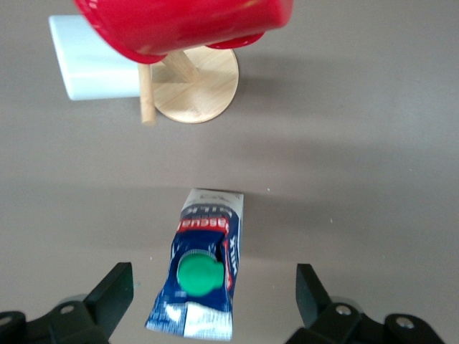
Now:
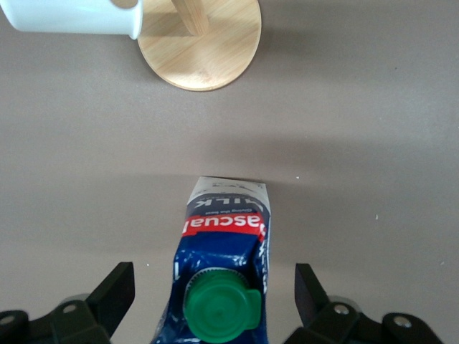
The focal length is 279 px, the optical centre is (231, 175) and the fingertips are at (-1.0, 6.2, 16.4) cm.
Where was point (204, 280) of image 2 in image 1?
[189, 257]
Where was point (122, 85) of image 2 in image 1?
[132, 118]
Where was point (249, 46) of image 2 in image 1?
[230, 90]
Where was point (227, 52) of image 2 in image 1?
[213, 95]
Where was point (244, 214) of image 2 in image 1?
[216, 218]
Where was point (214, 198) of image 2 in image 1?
[199, 207]
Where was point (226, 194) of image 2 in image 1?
[207, 204]
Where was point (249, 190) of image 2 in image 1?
[226, 201]
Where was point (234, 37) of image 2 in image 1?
[218, 84]
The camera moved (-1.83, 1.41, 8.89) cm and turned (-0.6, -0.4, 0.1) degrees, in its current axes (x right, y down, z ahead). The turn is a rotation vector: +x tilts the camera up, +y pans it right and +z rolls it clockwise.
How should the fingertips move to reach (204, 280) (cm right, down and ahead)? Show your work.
In image 1: (189, 257)
Lens distortion: small
With the camera's turn undone = (189, 257) rotated by (0.6, 0.4, -0.1) degrees = (191, 254)
Shift in y = 254 - 280 = -26 px
Pixels from centre = 254 - 175 = 79 px
Depth = (focal length * move down - pixels from centre * move ahead) / shift = (279 * 1.41 - 79 * 8.89) / (-26) = (393.39 - 702.31) / (-26) = -308.92 / (-26) = 11.9 cm
Right of the camera = (x - centre x) * depth / focal length = (204 - 231) * 11.9 / 279 = -1.2 cm
Down from the camera = (y - centre y) * depth / focal length = (280 - 175) * 11.9 / 279 = 4.5 cm
Offset = (right, down, depth) - fingertips = (-1.2, 4.5, 11.9) - (-1.0, 6.2, 16.4) = (-0.2, -1.7, -4.5) cm
Between the fingers? no
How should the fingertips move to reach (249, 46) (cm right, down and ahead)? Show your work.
In image 1: (230, 90)
Lens distortion: small
With the camera's turn undone = (230, 90) rotated by (0.6, 0.4, -0.1) degrees = (232, 87)
Shift in y = 87 - 46 = 41 px
Pixels from centre = 87 - 175 = -88 px
Depth = (focal length * move down - pixels from centre * move ahead) / shift = (279 * 1.41 - (-88) * 8.89) / 41 = (393.39 - (-782.32)) / 41 = 1175.71 / 41 = 28.7 cm
Right of the camera = (x - centre x) * depth / focal length = (249 - 231) * 28.7 / 279 = 1.9 cm
Down from the camera = (y - centre y) * depth / focal length = (46 - 175) * 28.7 / 279 = -13.3 cm
Offset = (right, down, depth) - fingertips = (1.9, -13.3, 28.7) - (-1.0, 6.2, 16.4) = (2.9, -19.5, 12.3) cm
Between the fingers? no
